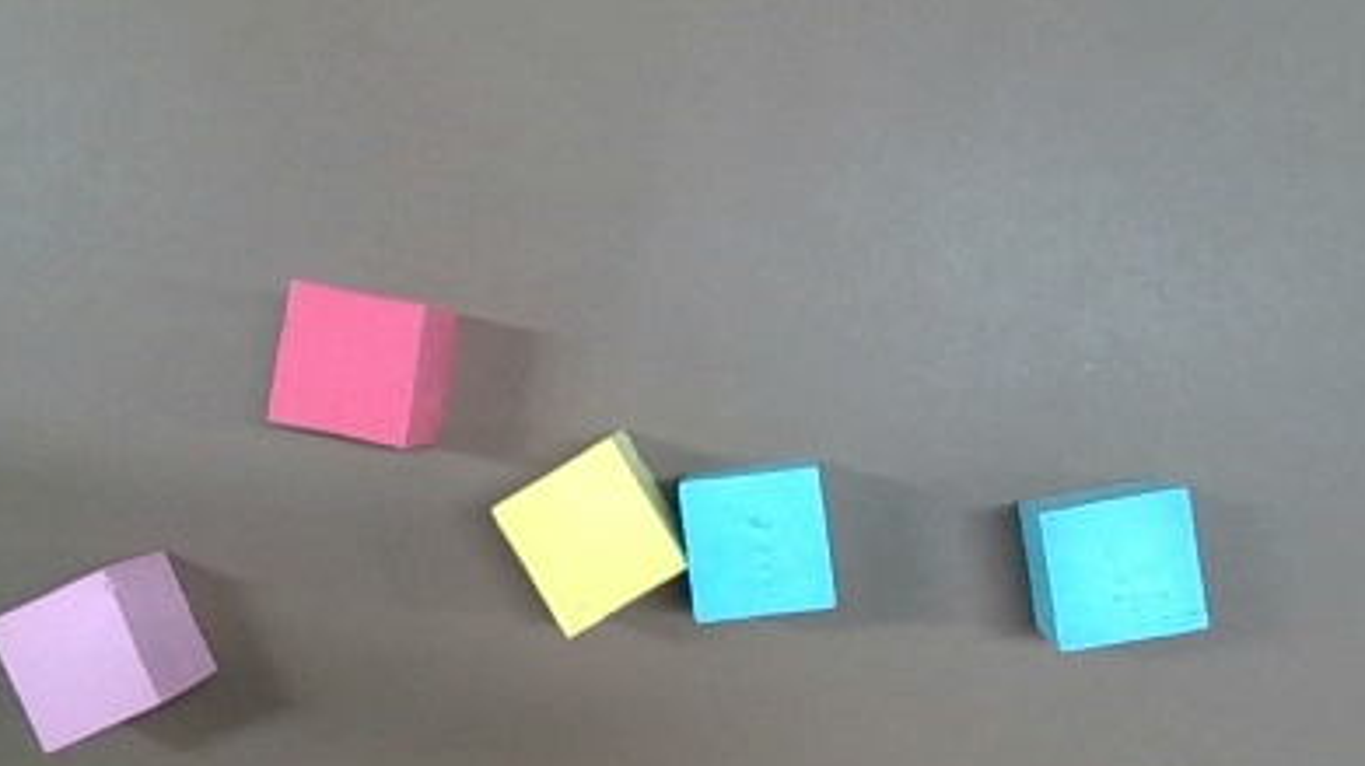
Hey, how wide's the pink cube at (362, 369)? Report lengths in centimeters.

approx. 7.0 cm

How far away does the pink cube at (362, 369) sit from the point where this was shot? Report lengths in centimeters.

approx. 55.9 cm

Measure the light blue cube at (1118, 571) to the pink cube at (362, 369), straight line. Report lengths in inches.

approx. 12.6 in

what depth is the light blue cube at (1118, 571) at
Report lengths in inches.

approx. 21.5 in

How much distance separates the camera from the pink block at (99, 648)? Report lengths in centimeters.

approx. 57.0 cm

